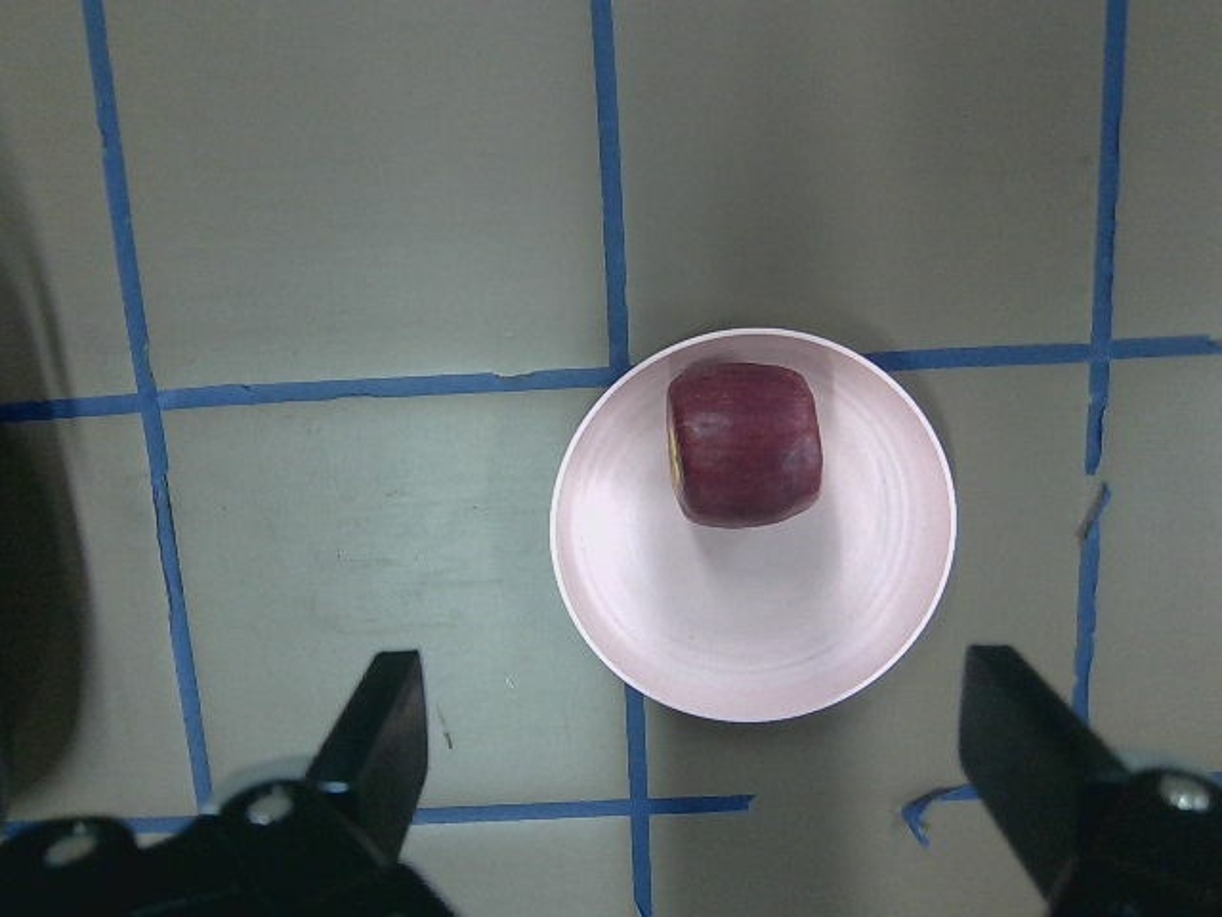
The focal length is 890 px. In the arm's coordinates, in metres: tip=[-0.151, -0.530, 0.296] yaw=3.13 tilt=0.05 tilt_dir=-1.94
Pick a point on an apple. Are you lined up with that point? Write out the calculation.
Apple: pixel (739, 419)
Going straight down, the gripper lands at: (653, 438)
Offset right in the image ≈ 0.036 m
Offset up in the image ≈ 0.016 m
Image right, in the arm's axes = (cos(yaw), sin(yaw)) = (cos(3.13), sin(3.13)) = (-1.000, 0.012)
Image up, in the arm's axes = (-sin(yaw), cos(yaw)) = (-0.012, -1.000)
Move = offset right · image right + offset up · image up = 0.036 · (-1.000, 0.012) + 0.016 · (-0.012, -1.000) = (-0.036, -0.016) m
Goal = tip + move = (-0.151, -0.530) + (-0.036, -0.016) = (-0.187, -0.546) m
Distance to move = √((-0.036)² + (-0.016)²) = 0.039 m
Lined up (within 0.02 m)? 0.039 ≥ 0.02, so no
